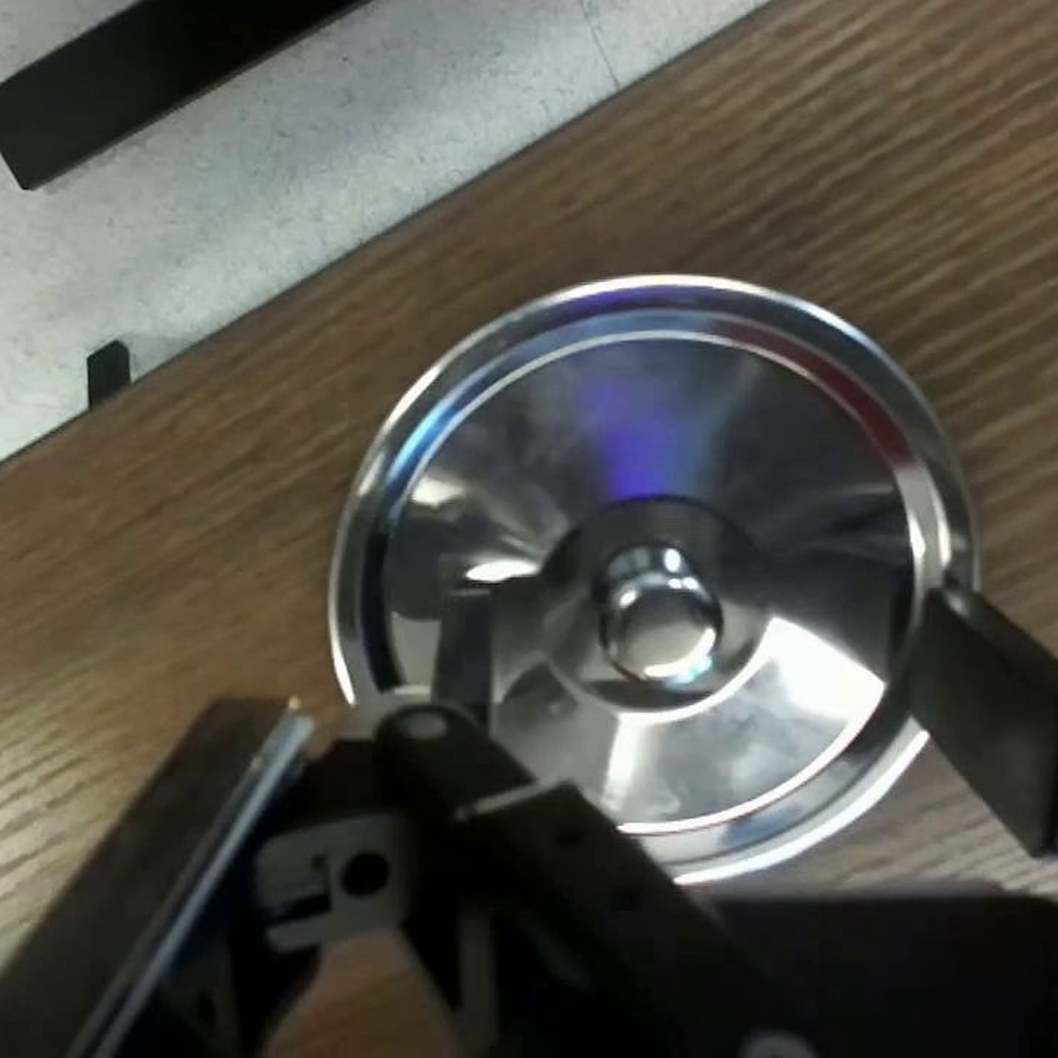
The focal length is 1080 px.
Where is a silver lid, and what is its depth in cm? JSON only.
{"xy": [663, 453], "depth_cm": 16.2}
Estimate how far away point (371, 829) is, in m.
0.108
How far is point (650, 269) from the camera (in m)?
0.160
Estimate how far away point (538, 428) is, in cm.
16.1
